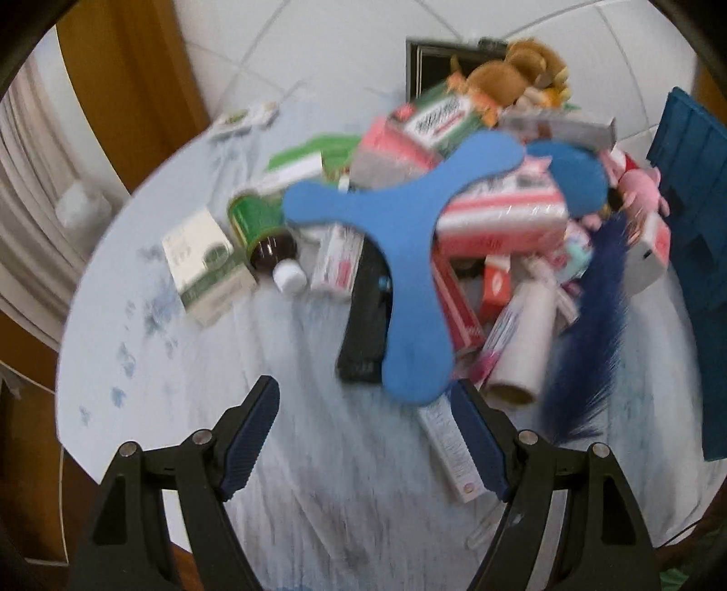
Measured against the white-green box @ (205, 268), the black remote falls to the right in the image.
To place the white tube at the blue three-armed boomerang, the robot would have to move it horizontally to the left in the image.
Moving the blue three-armed boomerang over to the green-labelled brown bottle requires a horizontal shift in the frame to the left.
